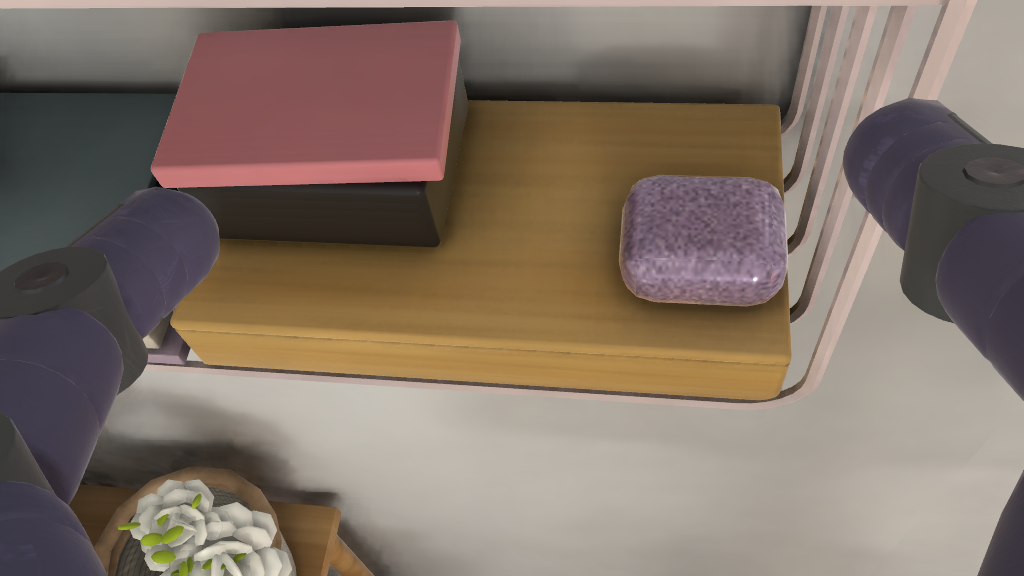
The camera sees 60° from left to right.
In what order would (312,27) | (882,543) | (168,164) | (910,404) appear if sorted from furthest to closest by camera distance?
(882,543) > (910,404) > (312,27) > (168,164)

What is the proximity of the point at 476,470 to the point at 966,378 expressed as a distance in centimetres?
44.5

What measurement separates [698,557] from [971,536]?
0.944ft

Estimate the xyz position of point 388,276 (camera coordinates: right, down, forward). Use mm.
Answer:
(-49, -5, 351)

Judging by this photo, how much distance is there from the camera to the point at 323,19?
15.42 inches

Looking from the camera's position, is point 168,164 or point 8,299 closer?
point 8,299

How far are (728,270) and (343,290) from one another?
149mm

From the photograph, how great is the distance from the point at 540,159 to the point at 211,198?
134 mm

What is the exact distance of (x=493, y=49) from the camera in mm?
394

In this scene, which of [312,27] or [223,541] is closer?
[312,27]

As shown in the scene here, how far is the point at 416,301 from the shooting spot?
34.3 centimetres

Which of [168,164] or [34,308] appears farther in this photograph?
[168,164]

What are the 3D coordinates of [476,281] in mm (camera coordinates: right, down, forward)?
(-14, -3, 345)

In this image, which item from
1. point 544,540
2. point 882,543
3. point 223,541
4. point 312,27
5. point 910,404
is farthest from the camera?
point 544,540

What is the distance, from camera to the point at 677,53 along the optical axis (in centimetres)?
38.3

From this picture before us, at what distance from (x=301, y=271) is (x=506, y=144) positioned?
0.103m

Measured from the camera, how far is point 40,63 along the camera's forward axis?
439 mm

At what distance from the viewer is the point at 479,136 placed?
38.6 centimetres

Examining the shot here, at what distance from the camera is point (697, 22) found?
14.47 inches

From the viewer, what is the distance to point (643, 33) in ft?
1.233

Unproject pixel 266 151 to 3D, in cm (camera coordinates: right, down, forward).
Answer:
(-9.1, -5.0, 32.6)

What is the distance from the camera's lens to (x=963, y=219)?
0.104 m

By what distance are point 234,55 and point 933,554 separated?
0.844m
